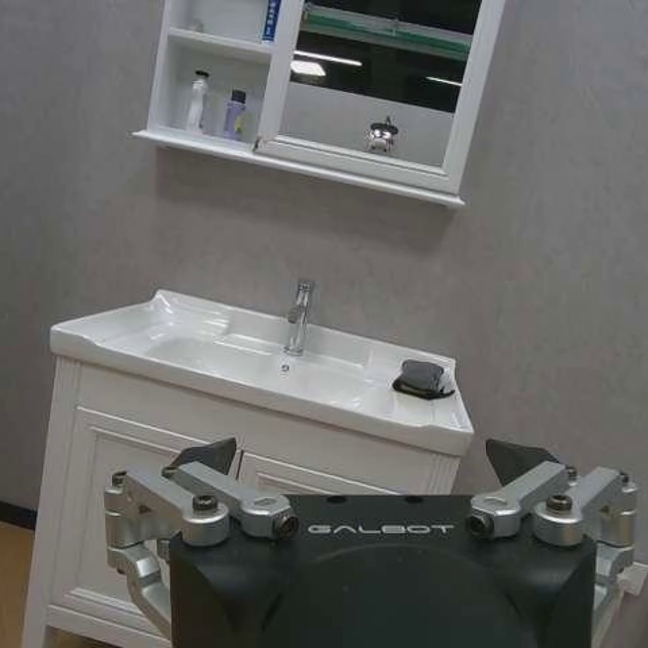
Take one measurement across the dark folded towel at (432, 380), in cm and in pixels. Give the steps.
Physical size ≈ 12.6 cm
Endpoints: (400, 374), (454, 385)
Size in the image = √((454 − 400)² + (385 − 374)²) = 55 px
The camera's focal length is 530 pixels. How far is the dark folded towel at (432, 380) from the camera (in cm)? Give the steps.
Distance from the camera = focal length × physical size ÷ size in the image = 530 × 12.6 ÷ 55 = 121.4 cm
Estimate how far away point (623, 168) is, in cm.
123.6
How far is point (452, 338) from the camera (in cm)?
135.0
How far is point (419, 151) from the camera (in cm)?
120.9
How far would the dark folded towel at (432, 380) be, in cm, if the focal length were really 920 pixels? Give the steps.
Distance from the camera = focal length × physical size ÷ size in the image = 920 × 12.6 ÷ 55 = 210.8 cm
